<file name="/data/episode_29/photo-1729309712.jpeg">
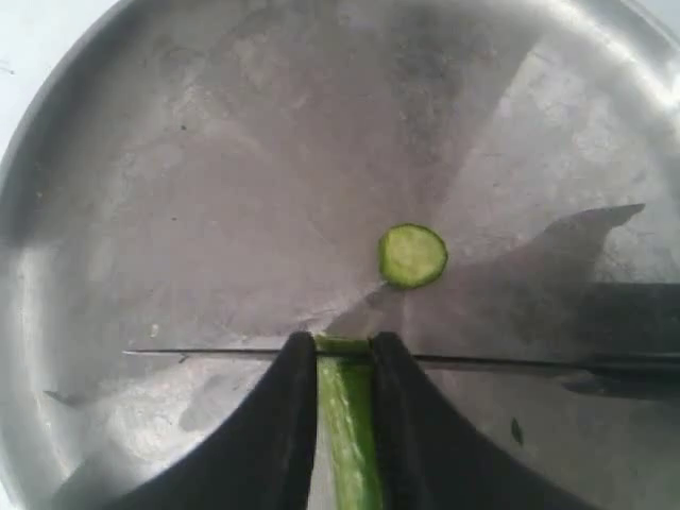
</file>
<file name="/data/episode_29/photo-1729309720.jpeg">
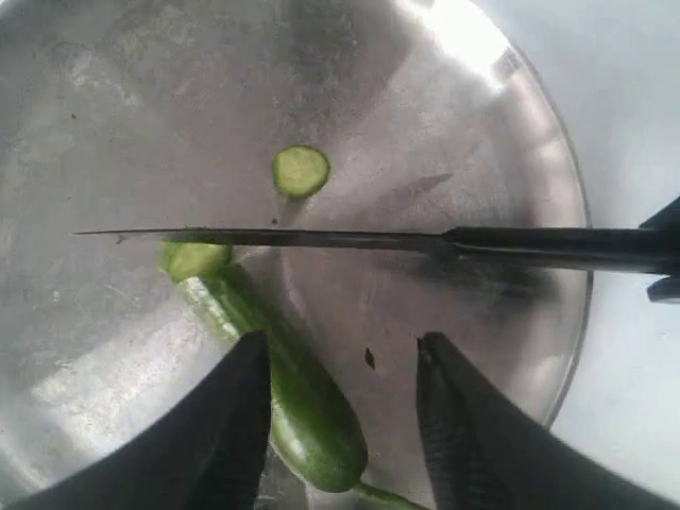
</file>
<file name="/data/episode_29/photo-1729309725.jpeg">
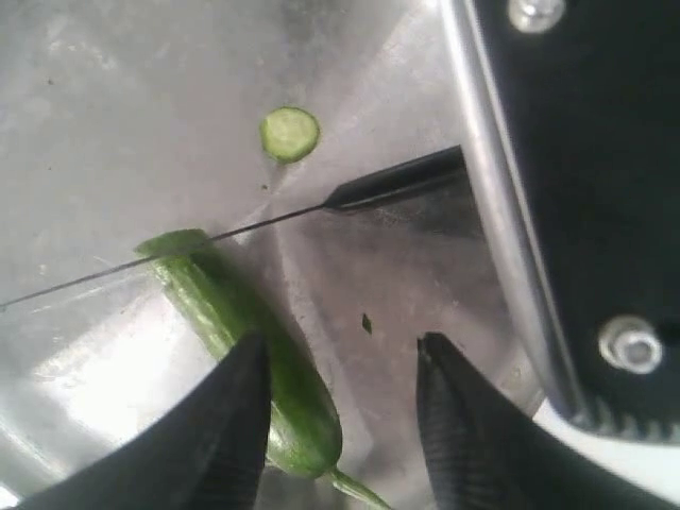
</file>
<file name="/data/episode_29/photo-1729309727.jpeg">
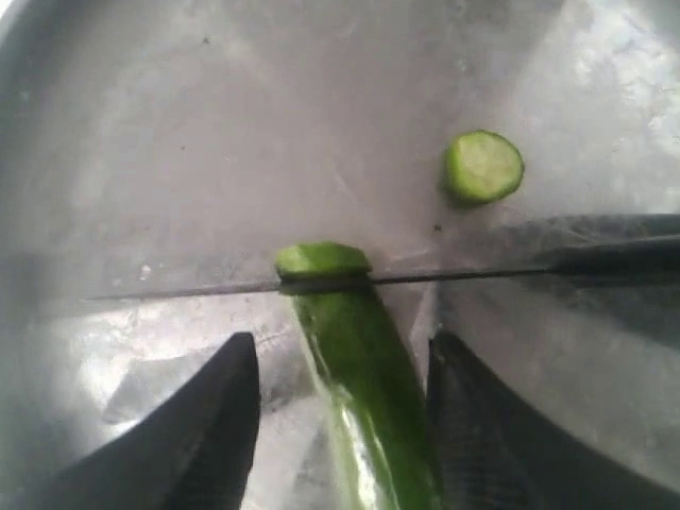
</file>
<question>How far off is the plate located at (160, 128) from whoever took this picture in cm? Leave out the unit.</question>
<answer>15.0</answer>
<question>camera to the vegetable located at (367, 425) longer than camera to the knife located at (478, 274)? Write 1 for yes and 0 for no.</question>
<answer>0</answer>
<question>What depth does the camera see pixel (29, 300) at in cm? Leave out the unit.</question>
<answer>14.2</answer>
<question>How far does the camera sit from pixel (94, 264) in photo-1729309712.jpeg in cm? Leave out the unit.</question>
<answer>17.0</answer>
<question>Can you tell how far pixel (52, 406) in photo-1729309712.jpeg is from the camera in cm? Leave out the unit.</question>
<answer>16.1</answer>
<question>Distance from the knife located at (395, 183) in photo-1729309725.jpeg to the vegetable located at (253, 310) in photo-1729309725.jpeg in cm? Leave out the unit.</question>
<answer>7.6</answer>
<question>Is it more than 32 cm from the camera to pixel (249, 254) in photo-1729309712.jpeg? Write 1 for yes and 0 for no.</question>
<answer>0</answer>
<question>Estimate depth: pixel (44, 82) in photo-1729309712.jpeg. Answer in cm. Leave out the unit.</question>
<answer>17.6</answer>
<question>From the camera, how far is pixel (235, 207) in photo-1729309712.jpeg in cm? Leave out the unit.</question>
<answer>17.8</answer>
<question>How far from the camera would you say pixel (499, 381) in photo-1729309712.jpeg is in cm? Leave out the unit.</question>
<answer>17.3</answer>
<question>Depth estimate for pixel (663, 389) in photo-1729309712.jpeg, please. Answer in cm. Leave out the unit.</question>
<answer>17.5</answer>
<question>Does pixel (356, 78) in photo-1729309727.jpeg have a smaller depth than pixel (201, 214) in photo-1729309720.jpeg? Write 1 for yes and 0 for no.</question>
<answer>1</answer>
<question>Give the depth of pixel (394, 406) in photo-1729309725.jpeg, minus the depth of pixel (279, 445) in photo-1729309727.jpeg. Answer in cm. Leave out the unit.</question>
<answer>6.4</answer>
